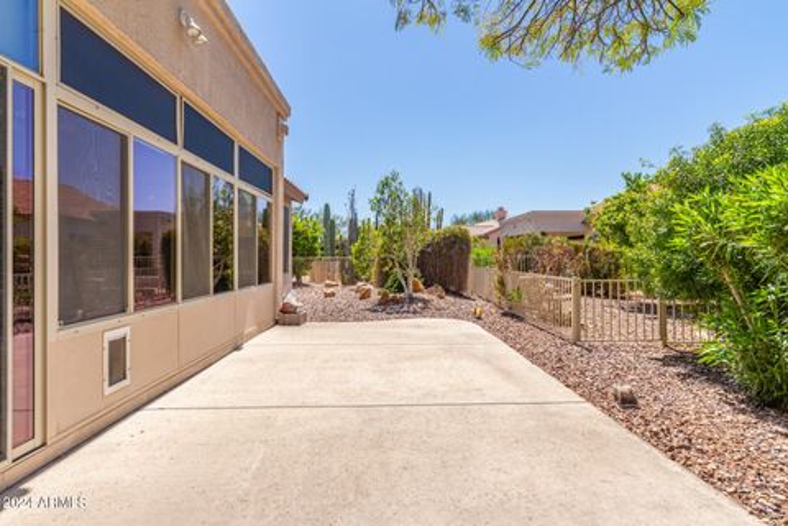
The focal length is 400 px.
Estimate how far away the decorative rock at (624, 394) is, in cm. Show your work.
Opposite edges: (612, 396), (636, 396)
True size: about 24.6 cm
Size in pixels = 636 - 612 = 24 px
Distance = focal length * true size / size in pixels = 400 * 24.6 / 24 = 410.0 cm
